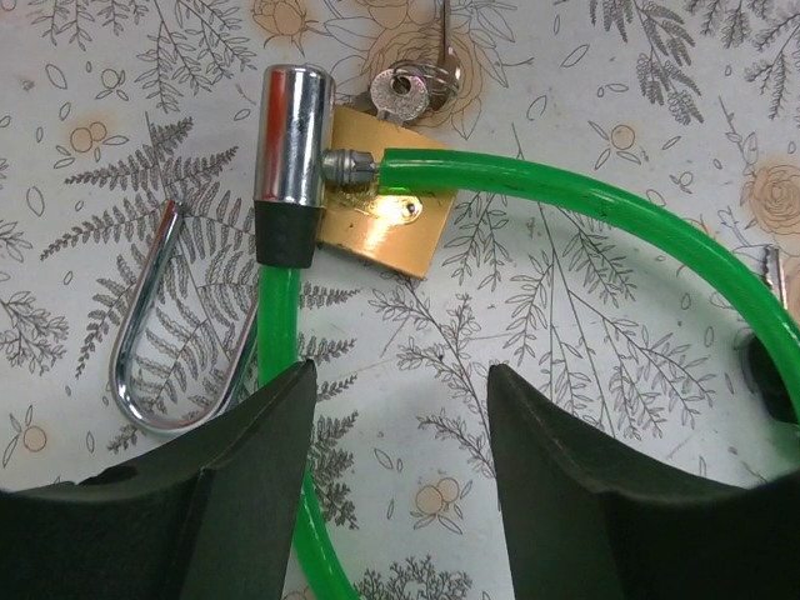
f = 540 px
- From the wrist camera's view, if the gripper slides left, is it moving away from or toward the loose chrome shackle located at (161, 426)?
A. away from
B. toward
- B
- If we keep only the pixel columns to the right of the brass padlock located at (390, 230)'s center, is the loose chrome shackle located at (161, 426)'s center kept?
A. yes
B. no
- B
